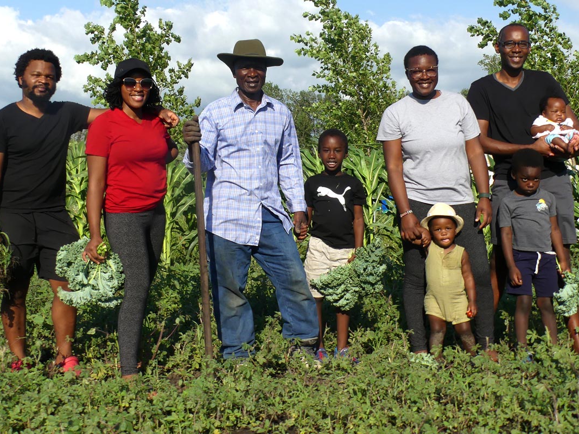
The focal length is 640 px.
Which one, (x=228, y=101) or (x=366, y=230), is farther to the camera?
(x=366, y=230)

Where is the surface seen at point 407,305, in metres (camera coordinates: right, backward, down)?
(0.83, -4.52, 0.63)

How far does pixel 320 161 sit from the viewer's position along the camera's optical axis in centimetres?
722

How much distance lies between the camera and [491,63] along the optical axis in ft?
130

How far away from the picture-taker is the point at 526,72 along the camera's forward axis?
463cm

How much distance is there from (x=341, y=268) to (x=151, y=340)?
1.60 metres

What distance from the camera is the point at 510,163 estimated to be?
15.0 feet

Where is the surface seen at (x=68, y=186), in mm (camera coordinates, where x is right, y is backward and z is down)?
(-2579, -7444, -351)

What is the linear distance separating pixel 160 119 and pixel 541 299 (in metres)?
2.94

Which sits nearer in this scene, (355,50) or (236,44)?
(236,44)

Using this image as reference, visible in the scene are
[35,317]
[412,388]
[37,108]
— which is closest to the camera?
[412,388]

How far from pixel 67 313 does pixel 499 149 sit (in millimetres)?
3263

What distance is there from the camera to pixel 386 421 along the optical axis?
3.45m

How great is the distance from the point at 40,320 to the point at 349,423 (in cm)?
301

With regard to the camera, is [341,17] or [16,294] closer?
[16,294]

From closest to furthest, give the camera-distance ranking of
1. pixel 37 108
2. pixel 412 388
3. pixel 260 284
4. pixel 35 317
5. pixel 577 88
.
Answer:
1. pixel 412 388
2. pixel 37 108
3. pixel 35 317
4. pixel 260 284
5. pixel 577 88

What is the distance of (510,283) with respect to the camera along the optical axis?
4531mm

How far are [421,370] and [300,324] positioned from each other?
955 mm

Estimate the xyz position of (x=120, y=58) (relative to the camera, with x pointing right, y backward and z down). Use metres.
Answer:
(-2.54, -9.63, -2.39)

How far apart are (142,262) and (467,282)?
2.18m

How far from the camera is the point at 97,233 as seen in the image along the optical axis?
13.2 feet

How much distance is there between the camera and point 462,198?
14.2 ft

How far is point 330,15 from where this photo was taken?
40.7 feet
